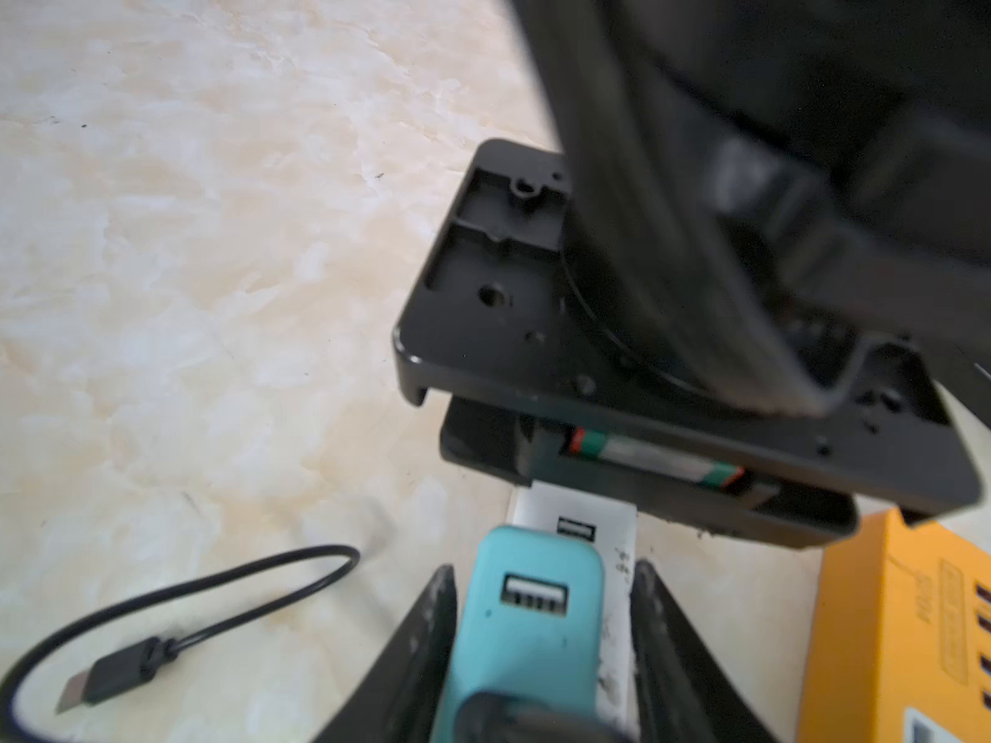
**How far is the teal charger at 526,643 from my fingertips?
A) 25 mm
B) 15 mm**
A) 25 mm

